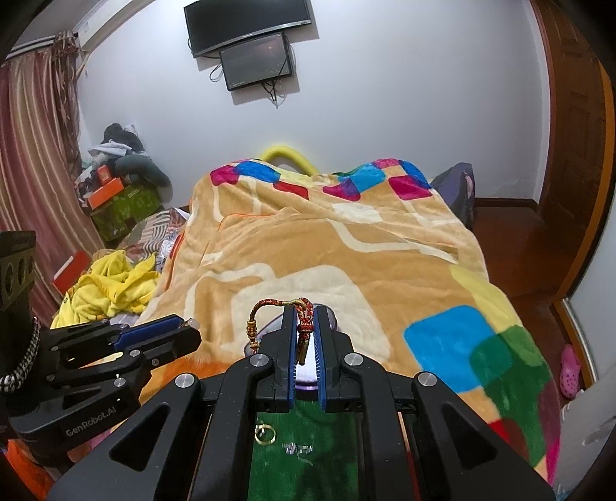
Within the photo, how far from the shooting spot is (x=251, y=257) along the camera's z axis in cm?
37.1

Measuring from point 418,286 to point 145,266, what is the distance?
70.4cm

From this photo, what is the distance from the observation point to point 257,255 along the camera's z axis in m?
0.37

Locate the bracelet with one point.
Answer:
(270, 305)

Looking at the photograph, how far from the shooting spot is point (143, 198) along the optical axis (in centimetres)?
146.1

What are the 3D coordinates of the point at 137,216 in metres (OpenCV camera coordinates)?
(-1.168, -0.276, 1.410)

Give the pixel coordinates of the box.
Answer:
(308, 386)

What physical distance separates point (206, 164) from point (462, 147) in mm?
1760

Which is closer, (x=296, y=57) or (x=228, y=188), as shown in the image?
(x=228, y=188)

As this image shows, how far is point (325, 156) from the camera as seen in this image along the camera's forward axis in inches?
54.84

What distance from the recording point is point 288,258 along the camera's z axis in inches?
13.80

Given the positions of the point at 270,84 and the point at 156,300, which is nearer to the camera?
the point at 156,300

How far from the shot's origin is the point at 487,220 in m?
1.29

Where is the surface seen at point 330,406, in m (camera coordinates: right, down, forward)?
(0.010, 0.049, 0.066)

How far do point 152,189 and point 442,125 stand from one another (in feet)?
6.93

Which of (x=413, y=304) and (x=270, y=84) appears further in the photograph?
(x=270, y=84)

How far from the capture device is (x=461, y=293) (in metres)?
0.24

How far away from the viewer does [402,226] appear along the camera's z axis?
521 mm

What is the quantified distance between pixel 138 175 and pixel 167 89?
25.74 inches
